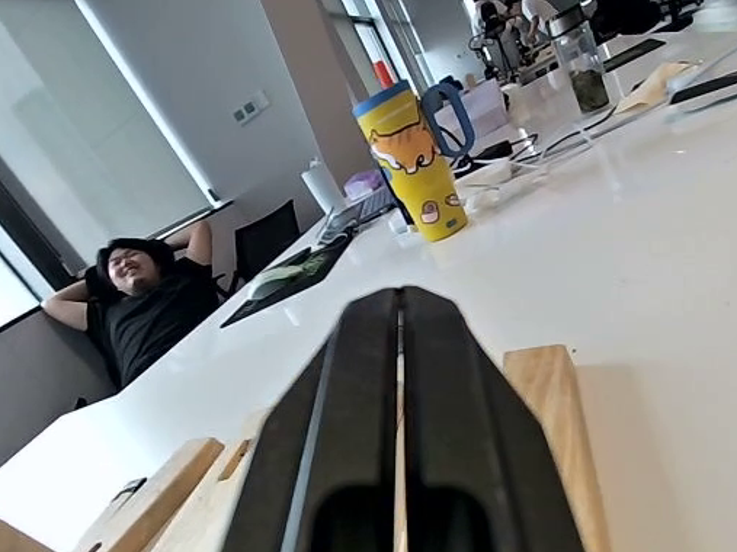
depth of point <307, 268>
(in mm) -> 925
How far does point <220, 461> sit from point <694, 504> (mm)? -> 276
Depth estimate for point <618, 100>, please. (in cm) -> 76.0
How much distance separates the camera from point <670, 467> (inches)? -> 6.4
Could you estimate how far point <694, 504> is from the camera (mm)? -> 147
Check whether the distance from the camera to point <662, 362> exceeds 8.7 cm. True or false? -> true
